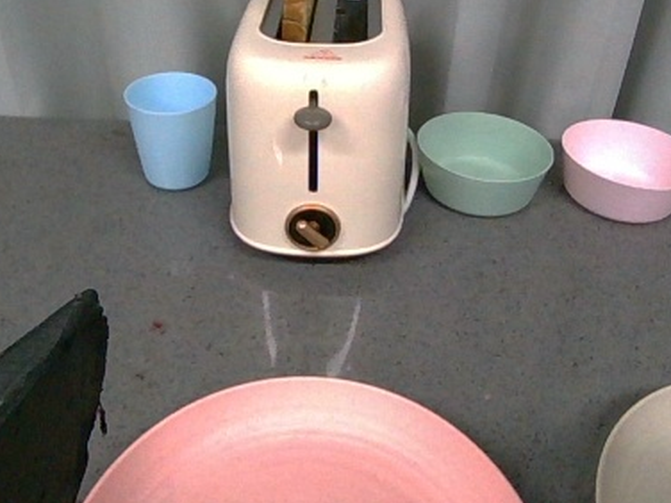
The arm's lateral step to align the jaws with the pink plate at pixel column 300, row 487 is 1 inch to the left.
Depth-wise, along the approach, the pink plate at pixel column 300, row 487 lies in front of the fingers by 7 inches.
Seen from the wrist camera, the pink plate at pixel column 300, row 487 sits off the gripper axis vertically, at 11 inches down.
